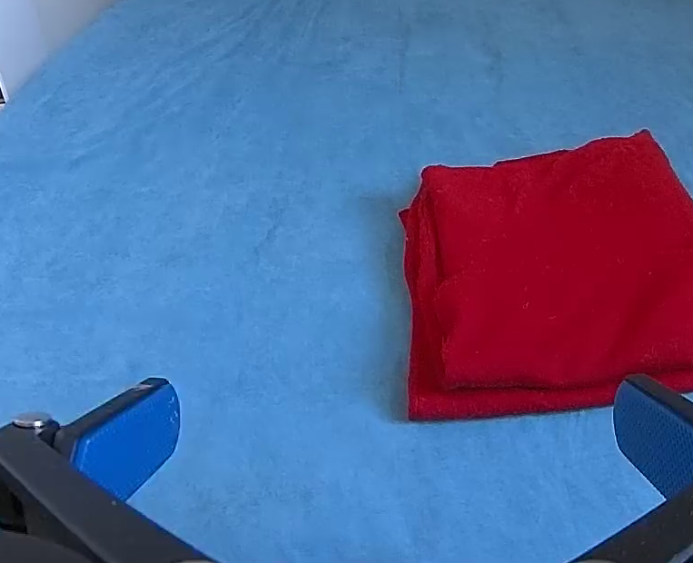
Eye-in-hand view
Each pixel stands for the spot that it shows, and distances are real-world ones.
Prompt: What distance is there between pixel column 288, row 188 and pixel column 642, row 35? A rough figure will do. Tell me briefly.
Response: The distance is about 55 cm.

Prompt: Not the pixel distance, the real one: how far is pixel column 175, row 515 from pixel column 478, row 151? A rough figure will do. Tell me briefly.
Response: I get 43 cm.

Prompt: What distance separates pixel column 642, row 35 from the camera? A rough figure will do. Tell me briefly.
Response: About 81 cm.

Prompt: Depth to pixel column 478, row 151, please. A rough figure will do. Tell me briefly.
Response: Approximately 62 cm.

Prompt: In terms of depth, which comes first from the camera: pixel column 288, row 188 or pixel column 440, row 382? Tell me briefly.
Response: Looks like pixel column 440, row 382.

